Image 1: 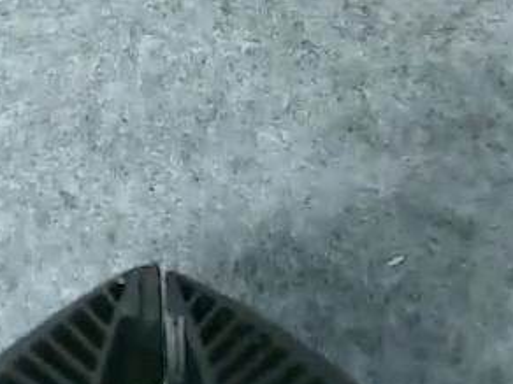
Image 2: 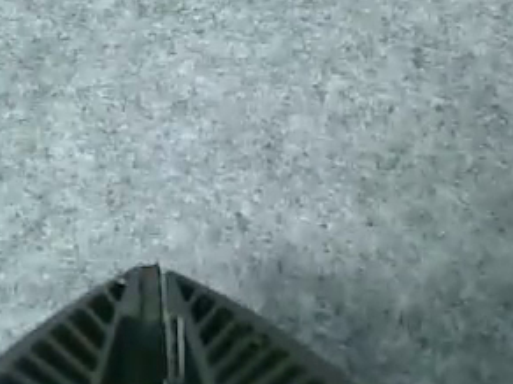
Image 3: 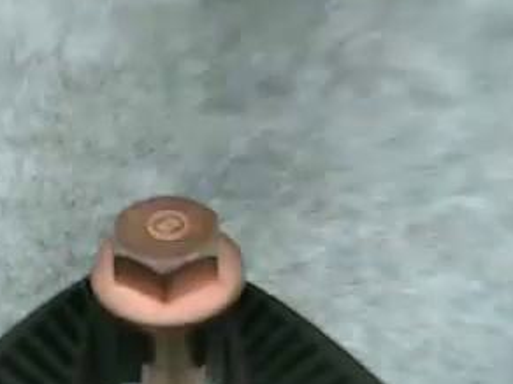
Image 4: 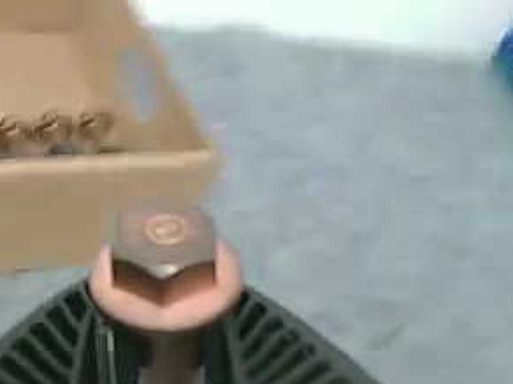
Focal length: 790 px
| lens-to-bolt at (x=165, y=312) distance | 12 cm |
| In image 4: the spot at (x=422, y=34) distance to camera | 68 cm |
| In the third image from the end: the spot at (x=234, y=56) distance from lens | 21 cm |
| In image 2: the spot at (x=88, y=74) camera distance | 20 cm |
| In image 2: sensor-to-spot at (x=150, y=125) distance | 20 cm |
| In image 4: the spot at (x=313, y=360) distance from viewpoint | 11 cm |
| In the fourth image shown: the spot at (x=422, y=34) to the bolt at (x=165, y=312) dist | 60 cm |
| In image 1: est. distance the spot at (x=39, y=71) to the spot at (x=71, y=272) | 5 cm |
